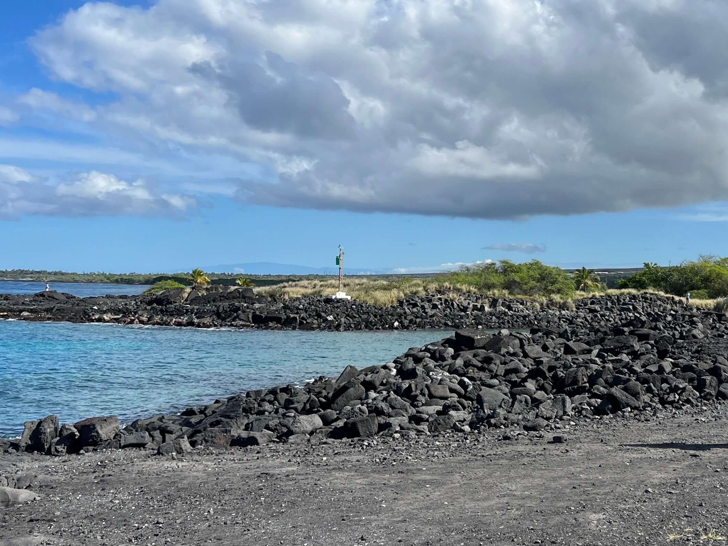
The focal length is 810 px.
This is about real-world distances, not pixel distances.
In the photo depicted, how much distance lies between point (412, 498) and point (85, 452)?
661cm

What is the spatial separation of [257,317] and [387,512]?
4212 centimetres

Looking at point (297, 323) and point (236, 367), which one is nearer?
point (236, 367)

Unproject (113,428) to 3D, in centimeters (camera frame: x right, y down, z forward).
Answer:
(-376, 236, 1330)

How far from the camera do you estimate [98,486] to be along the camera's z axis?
31.7ft

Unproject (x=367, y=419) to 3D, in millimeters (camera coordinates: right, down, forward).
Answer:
(92, 2203, 12531)

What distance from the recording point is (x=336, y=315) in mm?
49178

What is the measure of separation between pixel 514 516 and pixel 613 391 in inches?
281

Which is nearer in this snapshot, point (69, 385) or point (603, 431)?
point (603, 431)

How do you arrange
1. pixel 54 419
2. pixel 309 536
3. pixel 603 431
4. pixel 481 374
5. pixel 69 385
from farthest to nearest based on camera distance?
pixel 69 385 → pixel 481 374 → pixel 54 419 → pixel 603 431 → pixel 309 536

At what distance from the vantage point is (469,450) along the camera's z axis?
10.7m

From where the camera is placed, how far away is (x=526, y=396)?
47.4ft

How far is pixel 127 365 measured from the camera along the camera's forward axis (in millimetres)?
26850

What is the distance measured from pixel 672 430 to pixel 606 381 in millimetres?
3735

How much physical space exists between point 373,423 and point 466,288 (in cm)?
4814

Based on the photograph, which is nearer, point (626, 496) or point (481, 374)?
point (626, 496)

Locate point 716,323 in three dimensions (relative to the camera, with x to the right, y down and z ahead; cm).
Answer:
(1354, 199, 2989)

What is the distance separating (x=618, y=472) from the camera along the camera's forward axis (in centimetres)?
835

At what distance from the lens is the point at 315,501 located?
27.0ft

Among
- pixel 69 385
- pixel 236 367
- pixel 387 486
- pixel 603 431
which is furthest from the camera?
pixel 236 367

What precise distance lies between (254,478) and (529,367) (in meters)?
9.75

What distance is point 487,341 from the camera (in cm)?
2237

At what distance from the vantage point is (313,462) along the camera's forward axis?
34.8ft
